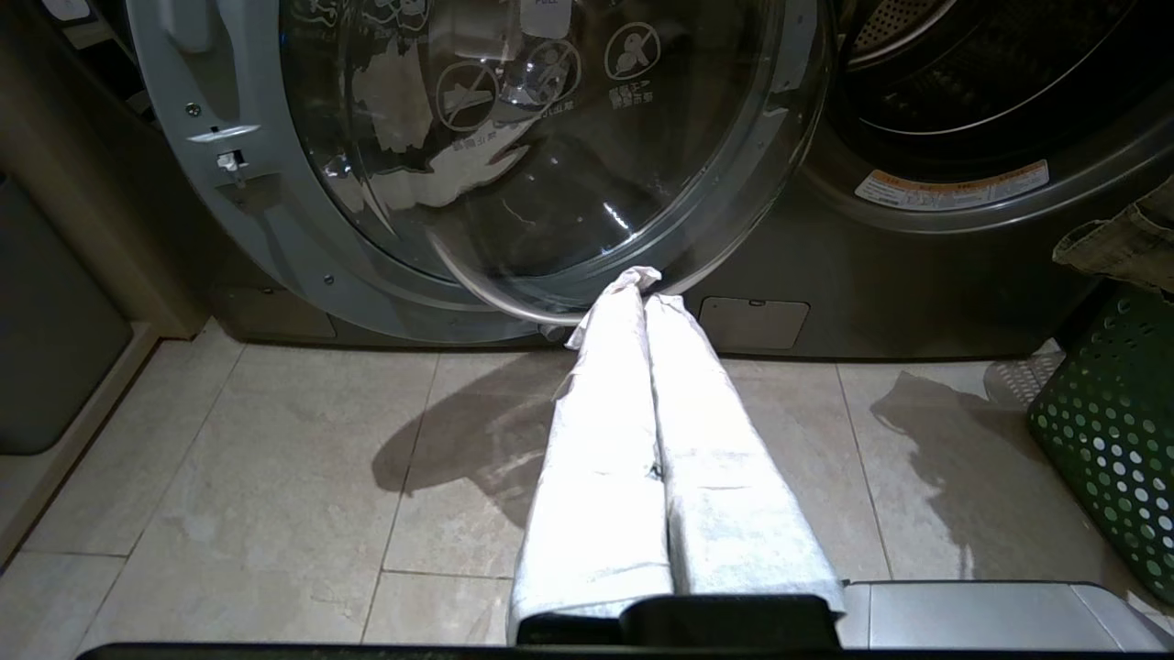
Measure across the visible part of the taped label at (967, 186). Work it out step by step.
Actual size ≈ 24.3 cm
Edge pixels: (855, 193), (1047, 182)
Size in the image = √((1047 − 855)² + (193 − 182)²) = 192 px
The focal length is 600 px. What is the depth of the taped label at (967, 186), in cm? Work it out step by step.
Depth = focal length × actual size / size in the image = 600 × 24.3 / 192 = 75.9 cm
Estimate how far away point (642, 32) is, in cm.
46.8
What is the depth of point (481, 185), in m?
0.496
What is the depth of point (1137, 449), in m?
0.737
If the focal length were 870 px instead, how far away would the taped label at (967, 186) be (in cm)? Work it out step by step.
Depth = focal length × actual size / size in the image = 870 × 24.3 / 192 = 110.1 cm
